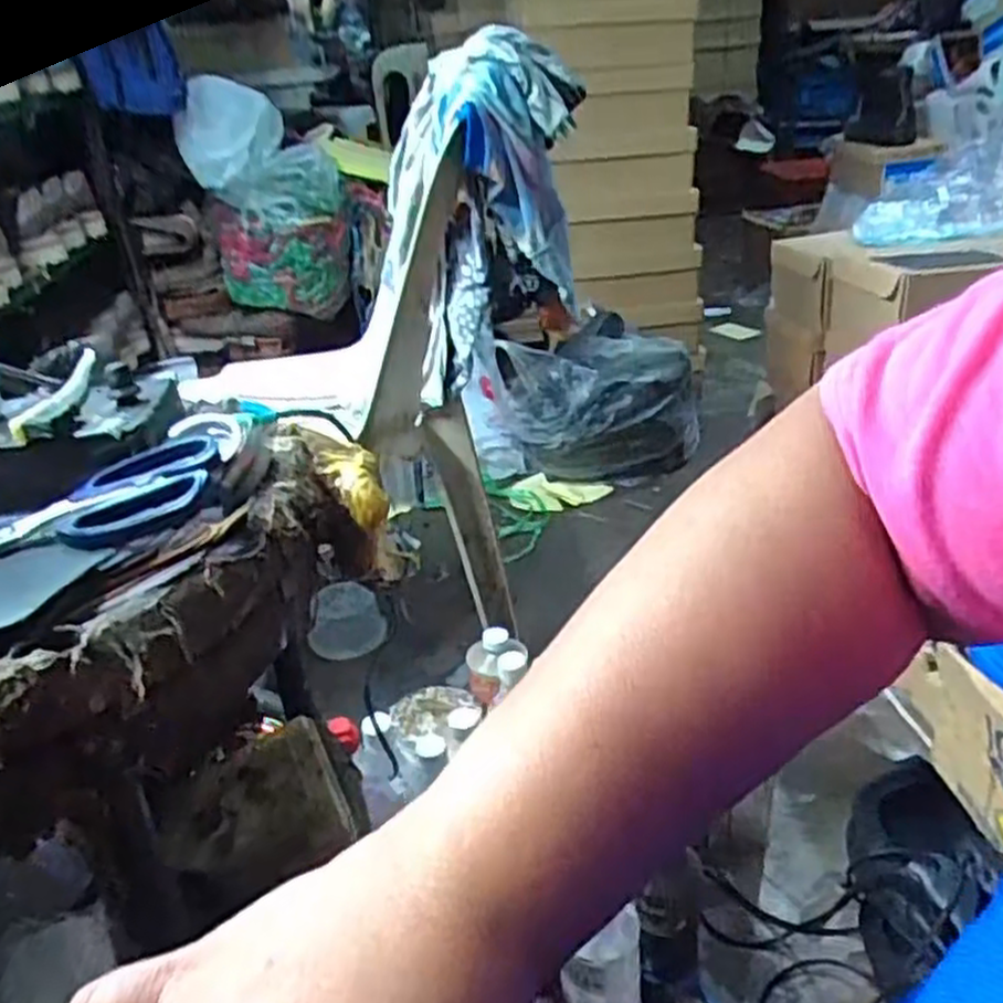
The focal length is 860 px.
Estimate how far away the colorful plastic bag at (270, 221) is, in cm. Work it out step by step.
Edges: (300, 143), (300, 315)
Physical span ~ 34.2 cm
Apparent span = 315 - 143 = 172 px
Depth = focal length * physical span / apparent span = 860 * 34.2 / 172 = 171.0 cm
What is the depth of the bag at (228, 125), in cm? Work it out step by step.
Edges: (218, 75), (218, 189)
Physical span ~ 22.1 cm
Apparent span = 189 - 75 = 114 px
Depth = focal length * physical span / apparent span = 860 * 22.1 / 114 = 166.7 cm
